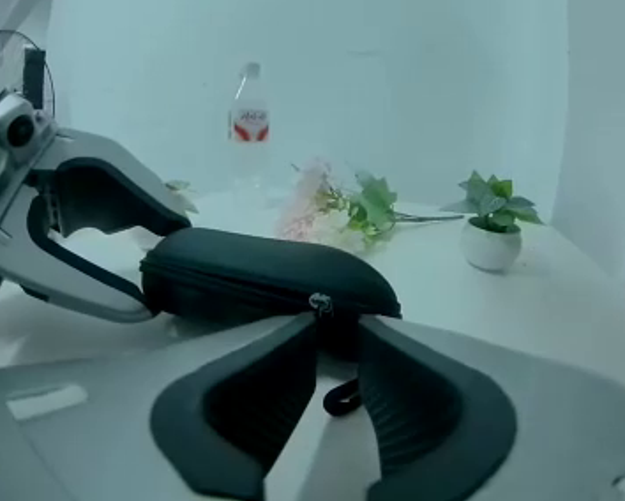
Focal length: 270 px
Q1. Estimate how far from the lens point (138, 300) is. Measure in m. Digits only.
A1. 0.138

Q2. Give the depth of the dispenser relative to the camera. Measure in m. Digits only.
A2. no dispenser in this image

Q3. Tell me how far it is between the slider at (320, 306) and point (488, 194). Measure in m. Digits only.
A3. 0.194

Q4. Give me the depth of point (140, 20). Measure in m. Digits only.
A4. 0.638

